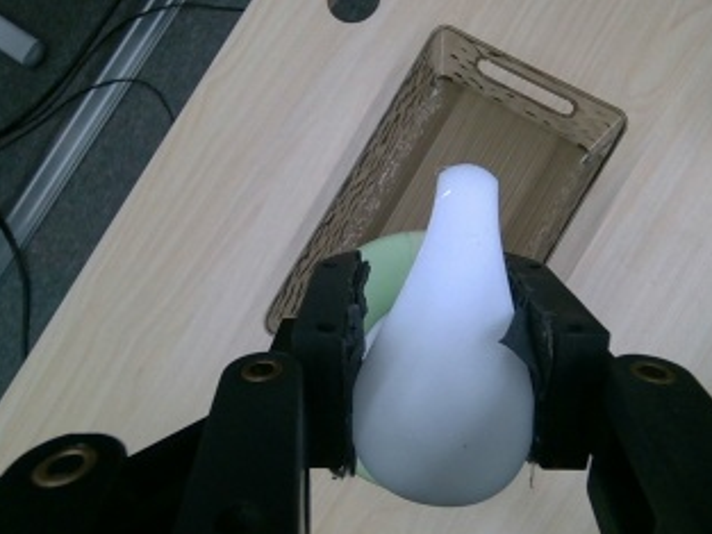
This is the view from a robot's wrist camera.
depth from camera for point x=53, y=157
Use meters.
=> Maybe 1.200m.
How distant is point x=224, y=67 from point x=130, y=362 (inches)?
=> Approximately 11.3in.
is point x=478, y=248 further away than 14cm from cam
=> No
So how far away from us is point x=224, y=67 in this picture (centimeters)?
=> Maybe 46.9cm.
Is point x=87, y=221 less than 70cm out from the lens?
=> No
